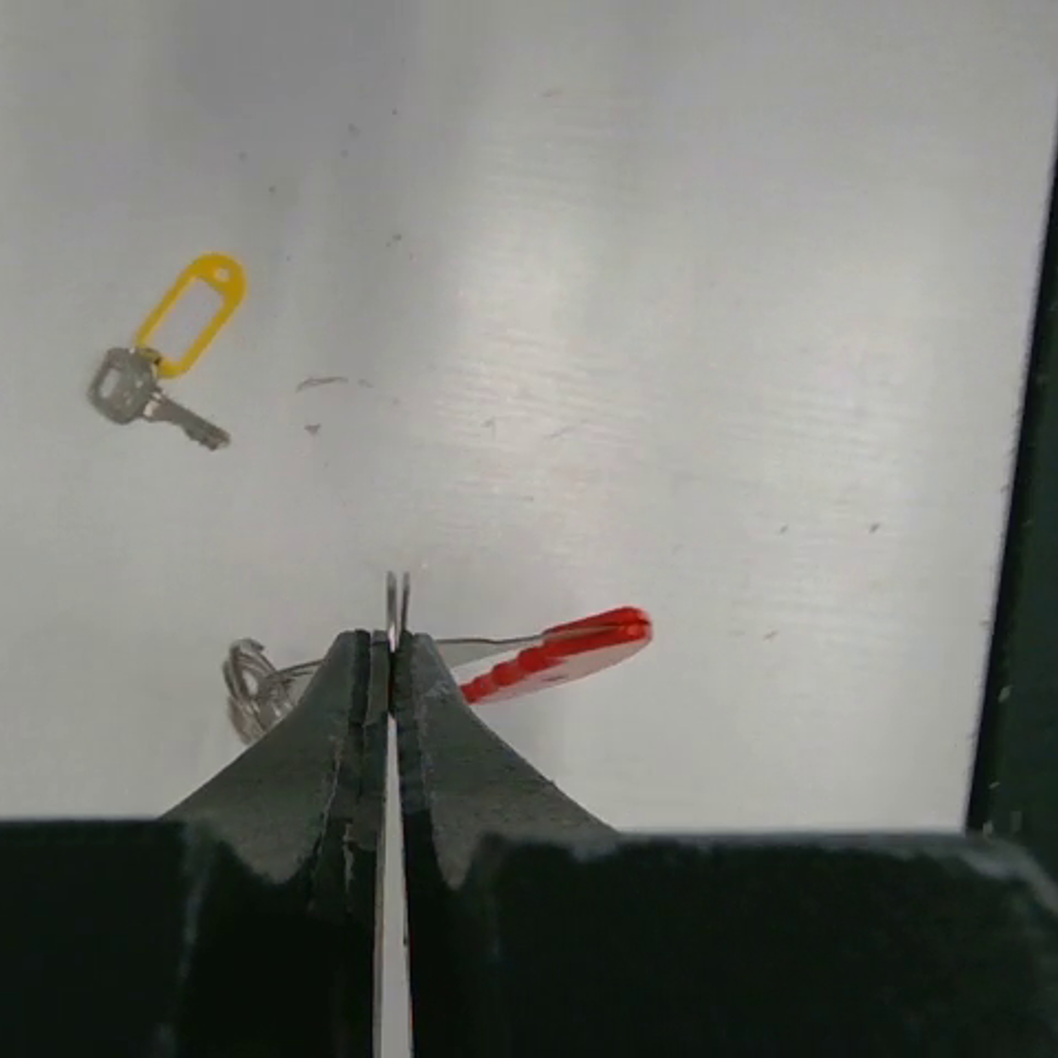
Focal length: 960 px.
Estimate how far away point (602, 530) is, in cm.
32.4
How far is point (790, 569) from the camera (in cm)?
31.8
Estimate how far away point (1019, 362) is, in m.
0.314
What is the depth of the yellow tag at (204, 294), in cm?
33.5
